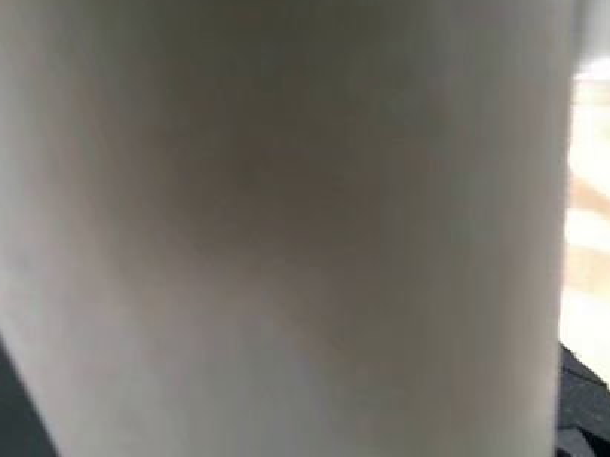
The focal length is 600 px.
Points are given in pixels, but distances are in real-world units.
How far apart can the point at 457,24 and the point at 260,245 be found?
23mm

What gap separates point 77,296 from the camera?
0.166 feet

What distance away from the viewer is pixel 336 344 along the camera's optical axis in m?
0.053

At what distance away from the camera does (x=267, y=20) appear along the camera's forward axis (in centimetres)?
4.5

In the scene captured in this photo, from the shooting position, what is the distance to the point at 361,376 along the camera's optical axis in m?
0.054

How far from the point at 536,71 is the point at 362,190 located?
0.062 feet

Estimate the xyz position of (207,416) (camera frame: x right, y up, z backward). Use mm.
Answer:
(-9, -17, -54)

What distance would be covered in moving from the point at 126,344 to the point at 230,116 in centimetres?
2.2

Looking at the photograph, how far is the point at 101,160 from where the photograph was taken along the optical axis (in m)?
0.046

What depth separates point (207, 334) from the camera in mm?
51

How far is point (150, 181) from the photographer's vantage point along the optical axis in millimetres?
47

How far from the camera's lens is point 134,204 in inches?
1.86

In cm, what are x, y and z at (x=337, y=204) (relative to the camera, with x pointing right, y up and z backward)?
(0.2, 0.2, -4.9)

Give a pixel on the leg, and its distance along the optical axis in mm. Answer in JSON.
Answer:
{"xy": [263, 214], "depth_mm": 48}
